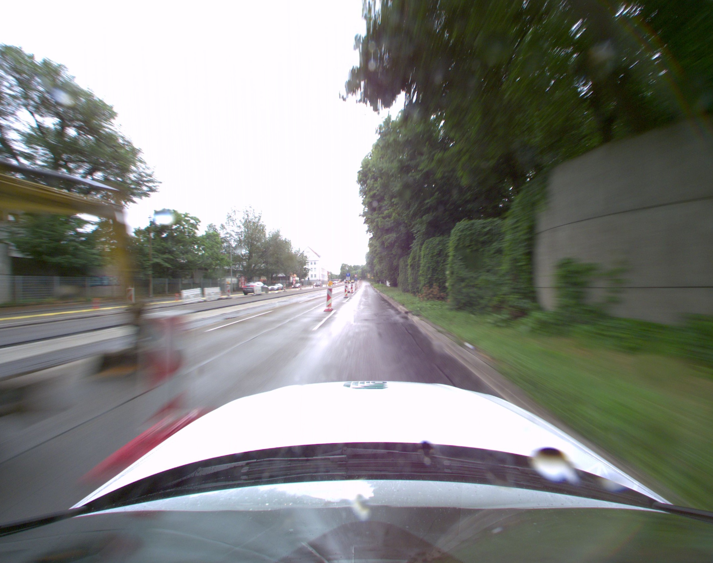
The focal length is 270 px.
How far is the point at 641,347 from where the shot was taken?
185 inches

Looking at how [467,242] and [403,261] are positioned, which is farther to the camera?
[403,261]

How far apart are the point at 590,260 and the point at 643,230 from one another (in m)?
0.99

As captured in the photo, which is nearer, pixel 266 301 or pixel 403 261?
pixel 266 301

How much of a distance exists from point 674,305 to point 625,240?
139cm

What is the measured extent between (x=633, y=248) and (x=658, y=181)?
1268 mm

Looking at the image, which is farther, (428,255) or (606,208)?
(428,255)

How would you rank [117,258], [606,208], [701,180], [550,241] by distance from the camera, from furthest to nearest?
[550,241]
[606,208]
[701,180]
[117,258]

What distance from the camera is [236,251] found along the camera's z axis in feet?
187

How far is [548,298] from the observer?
23.3 feet

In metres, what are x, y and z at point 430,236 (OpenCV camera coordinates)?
(5.16, -3.23, 20.12)

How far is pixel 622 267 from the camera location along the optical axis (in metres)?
5.39

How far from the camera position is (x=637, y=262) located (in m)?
5.23

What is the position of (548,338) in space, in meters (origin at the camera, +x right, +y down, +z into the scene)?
(3.84, 1.19, 5.49)

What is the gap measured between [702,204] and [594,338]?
2.85 m

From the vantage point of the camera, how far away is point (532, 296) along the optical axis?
7.78m

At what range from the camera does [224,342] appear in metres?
2.90

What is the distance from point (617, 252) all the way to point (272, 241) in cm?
6392

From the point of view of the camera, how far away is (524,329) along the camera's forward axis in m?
6.29

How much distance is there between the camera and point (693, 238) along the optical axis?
4733 mm

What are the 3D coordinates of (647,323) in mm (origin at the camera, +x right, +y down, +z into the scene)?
(5439, 826, 5072)

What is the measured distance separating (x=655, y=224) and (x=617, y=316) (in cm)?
185

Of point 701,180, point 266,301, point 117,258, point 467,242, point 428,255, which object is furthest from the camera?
point 266,301
